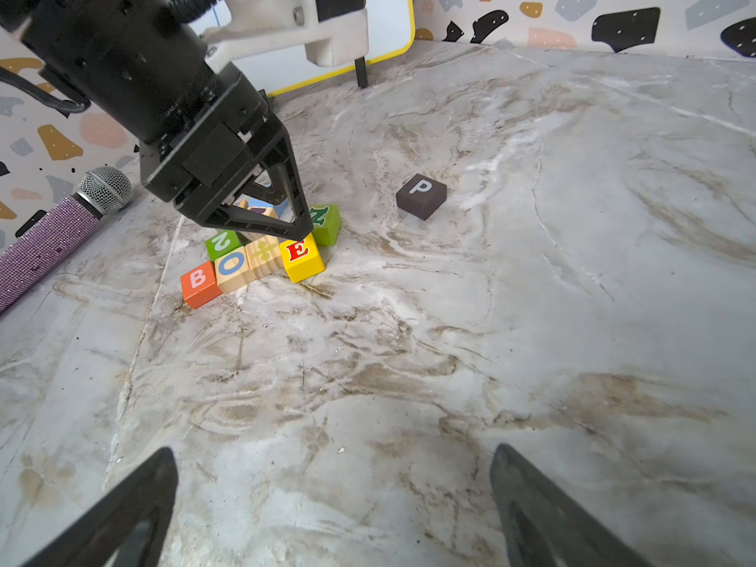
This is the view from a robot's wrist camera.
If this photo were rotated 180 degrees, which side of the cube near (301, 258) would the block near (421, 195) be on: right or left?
left

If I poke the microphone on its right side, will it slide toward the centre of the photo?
no

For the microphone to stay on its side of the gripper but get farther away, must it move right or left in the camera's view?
left

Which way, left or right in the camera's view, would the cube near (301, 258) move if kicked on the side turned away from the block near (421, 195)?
right

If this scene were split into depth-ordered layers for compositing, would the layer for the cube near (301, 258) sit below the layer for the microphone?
no

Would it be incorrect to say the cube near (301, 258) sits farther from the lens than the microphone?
yes

